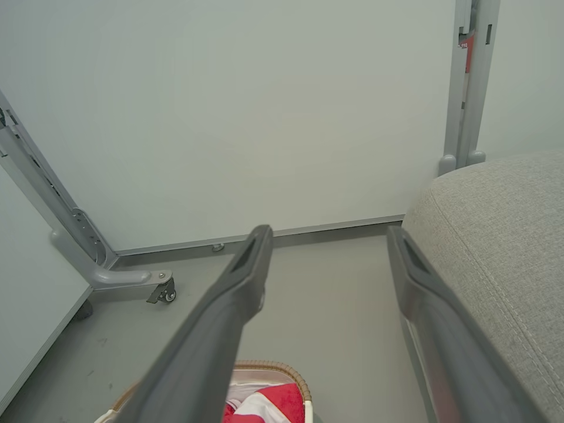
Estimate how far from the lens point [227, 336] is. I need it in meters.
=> About 0.074 m from the camera.
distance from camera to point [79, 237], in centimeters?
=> Somewhere near 82.9 cm.
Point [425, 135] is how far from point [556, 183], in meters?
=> Best guess: 0.363 m.
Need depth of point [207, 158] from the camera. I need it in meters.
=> Approximately 0.711 m.
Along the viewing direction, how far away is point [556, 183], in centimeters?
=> 28.7 cm from the camera.
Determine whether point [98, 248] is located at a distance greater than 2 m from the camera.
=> No
